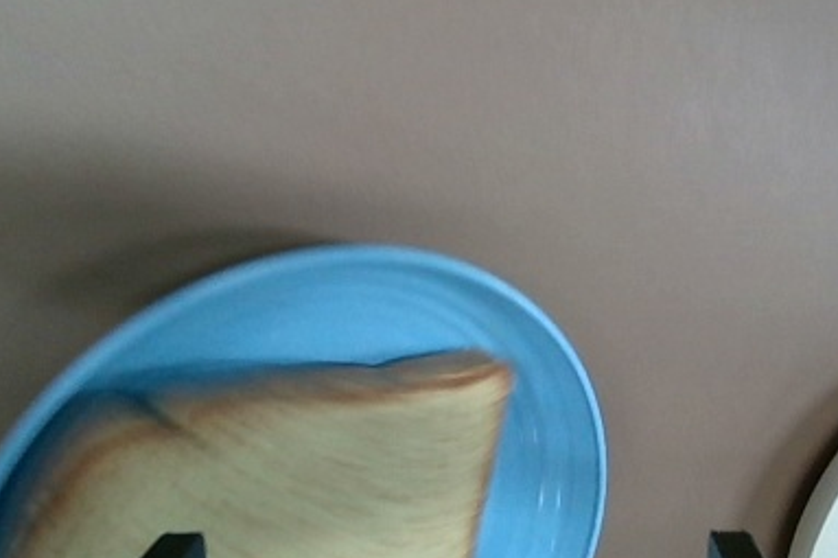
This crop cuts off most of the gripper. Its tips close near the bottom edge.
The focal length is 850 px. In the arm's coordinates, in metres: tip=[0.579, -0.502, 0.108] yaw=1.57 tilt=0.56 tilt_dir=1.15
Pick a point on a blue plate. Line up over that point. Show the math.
Blue plate: pixel (368, 305)
Where the gripper would land: (302, 346)
Error right in the picture ≈ 0.020 m
Error up in the picture ≈ 0.009 m
Picture right, in the arm's axes = (cos(yaw), sin(yaw)) = (cos(1.57), sin(1.57)) = (0.001, 1.000)
Picture up, in the arm's axes = (-sin(yaw), cos(yaw)) = (-1.000, 0.001)
Move = error right × picture right + error up × picture up = 0.020 × (0.001, 1.000) + 0.009 × (-1.000, 0.001) = (-0.009, 0.020) m
New position = tip + move = (0.579, -0.502) + (-0.009, 0.020) = (0.570, -0.482) m
Length of the move = √((-0.009)² + 0.020²) = 0.022 m
Lined up to begin with (within 0.02 m)? 0.022 ≥ 0.02, so no
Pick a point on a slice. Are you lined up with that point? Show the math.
Slice: pixel (329, 482)
Where the gripper would land: (302, 346)
Error right in the picture ≈ -0.001 m
Error up in the picture ≈ -0.038 m
Picture right, in the arm's axes = (cos(yaw), sin(yaw)) = (cos(1.57), sin(1.57)) = (0.001, 1.000)
Picture up, in the arm's axes = (-sin(yaw), cos(yaw)) = (-1.000, 0.001)
Move = error right × picture right + error up × picture up = -0.001 × (0.001, 1.000) + (-0.038) × (-1.000, 0.001) = (0.038, -0.001) m
New position = tip + move = (0.579, -0.502) + (0.038, -0.001) = (0.617, -0.503) m
Length of the move = √(0.038² + (-0.001)²) = 0.038 m
Lined up (within 0.02 m)? 0.038 ≥ 0.02, so no
